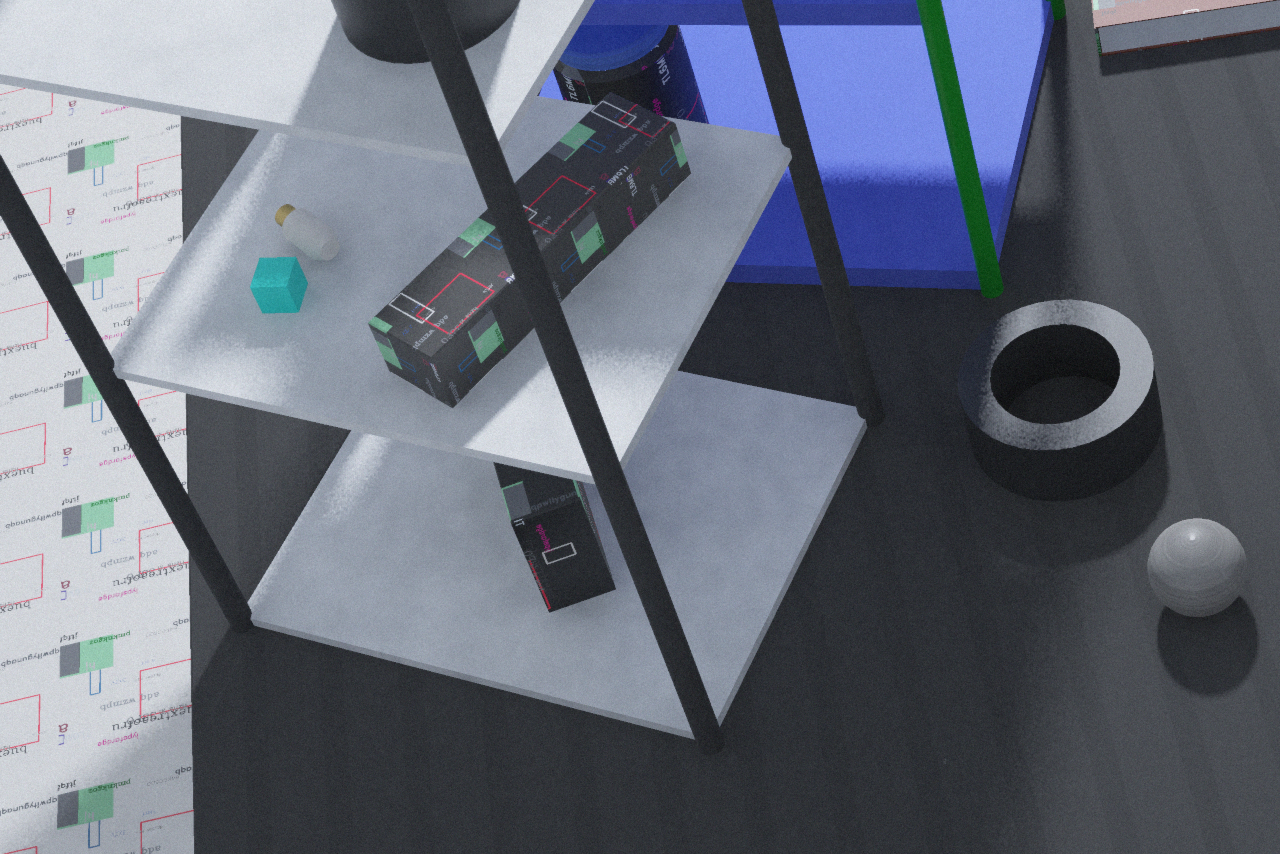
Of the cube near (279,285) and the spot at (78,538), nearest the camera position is the cube near (279,285).
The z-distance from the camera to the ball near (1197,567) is 172 centimeters.
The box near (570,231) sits 167 centimeters from the camera.
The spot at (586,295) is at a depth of 169 centimeters.
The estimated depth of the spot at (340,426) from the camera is 168 centimeters.
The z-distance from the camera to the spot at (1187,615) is 174 centimeters.
